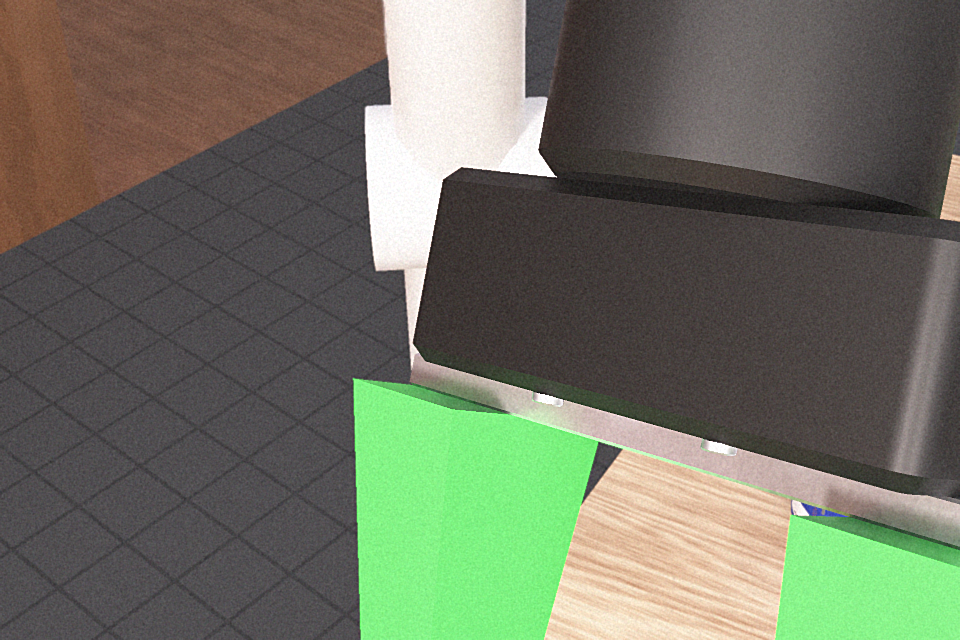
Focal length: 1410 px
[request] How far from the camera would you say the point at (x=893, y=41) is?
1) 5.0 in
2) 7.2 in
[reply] 2
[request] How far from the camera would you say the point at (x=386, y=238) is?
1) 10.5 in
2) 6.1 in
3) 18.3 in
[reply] 3
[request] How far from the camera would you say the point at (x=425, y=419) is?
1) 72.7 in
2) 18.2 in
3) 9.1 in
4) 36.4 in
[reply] 3
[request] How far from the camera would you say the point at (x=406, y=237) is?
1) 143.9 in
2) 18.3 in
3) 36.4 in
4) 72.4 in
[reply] 2
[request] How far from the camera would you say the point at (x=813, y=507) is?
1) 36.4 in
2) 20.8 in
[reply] 2
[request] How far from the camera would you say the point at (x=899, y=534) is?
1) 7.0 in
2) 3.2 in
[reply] 1
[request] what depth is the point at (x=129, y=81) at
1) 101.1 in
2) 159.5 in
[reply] 1
